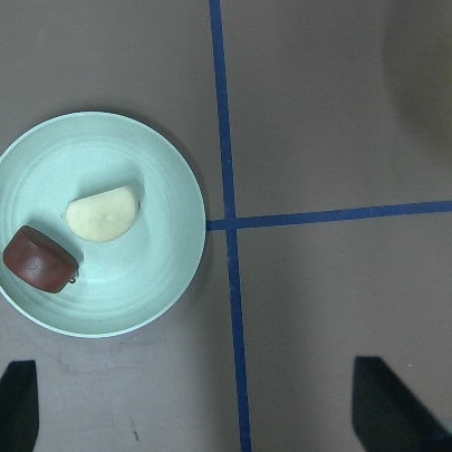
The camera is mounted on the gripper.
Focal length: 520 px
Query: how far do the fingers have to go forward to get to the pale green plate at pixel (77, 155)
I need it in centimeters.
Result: 32.1 cm
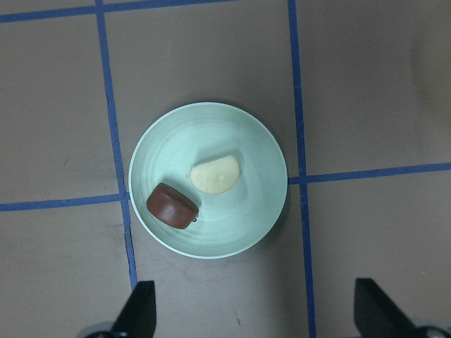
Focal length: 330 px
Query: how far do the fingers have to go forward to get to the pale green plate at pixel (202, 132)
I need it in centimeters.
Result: 27.5 cm
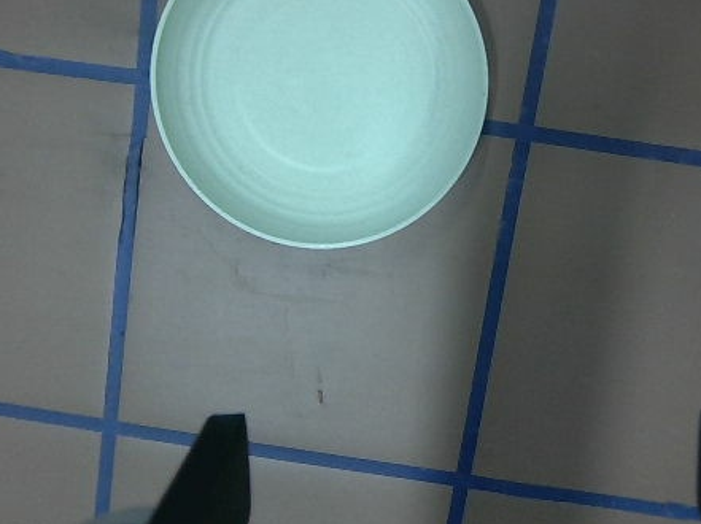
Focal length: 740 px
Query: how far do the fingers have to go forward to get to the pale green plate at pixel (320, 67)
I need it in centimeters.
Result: 30.7 cm
